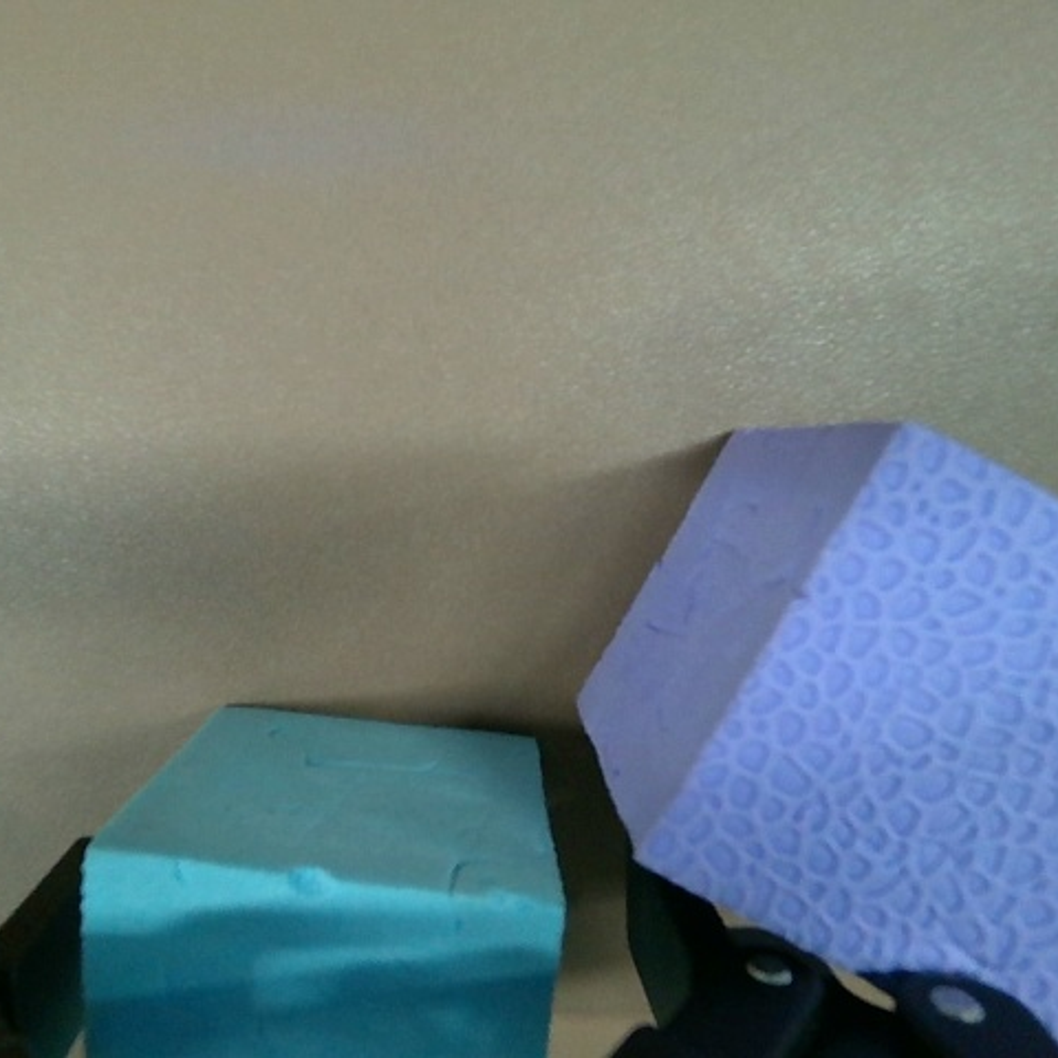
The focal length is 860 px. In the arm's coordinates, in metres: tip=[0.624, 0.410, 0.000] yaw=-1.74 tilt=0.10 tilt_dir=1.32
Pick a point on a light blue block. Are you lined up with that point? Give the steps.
Light blue block: at (320, 904)
Where the gripper would land: (378, 842)
Gap right in the image: about 0.003 m
Gap up in the image: about 0.022 m, after correcting for the viewing angle (in raw pixels, the point is below the landing spot)
Image right, in the arm's axes = (cos(yaw), sin(yaw)) = (cos(-1.74), sin(-1.74)) = (-0.168, -0.986)
Image up, in the arm's axes = (-sin(yaw), cos(yaw)) = (0.986, -0.168)
Move = gap right * image right + gap up * image up = 0.003 * (-0.168, -0.986) + 0.022 * (0.986, -0.168) = (0.021, -0.007) m
New position = tip + move = (0.624, 0.410) + (0.021, -0.007) = (0.645, 0.403) m
Length of the move = sqrt(0.021^2 + (-0.007)^2) = 0.022 m
Lined up (within 0.02 m)? 0.022 >= 0.02, so no
